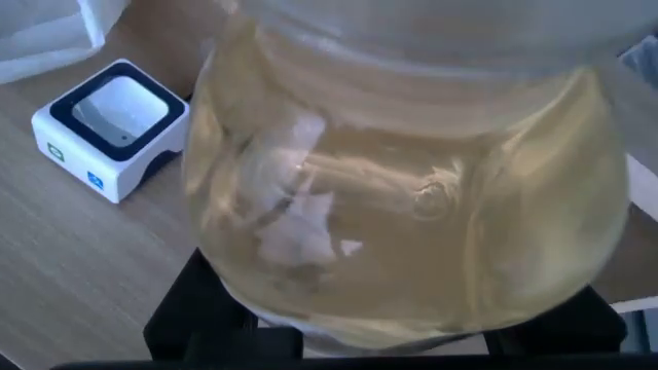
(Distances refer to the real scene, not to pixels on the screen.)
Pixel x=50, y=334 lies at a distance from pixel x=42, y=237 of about 0.085m.
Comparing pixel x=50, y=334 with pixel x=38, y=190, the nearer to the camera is pixel x=50, y=334.
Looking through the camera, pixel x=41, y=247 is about 0.292m away.
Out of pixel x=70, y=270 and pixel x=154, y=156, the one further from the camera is pixel x=154, y=156.
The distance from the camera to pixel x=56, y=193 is 0.318m.
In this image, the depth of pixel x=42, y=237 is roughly 0.296m.
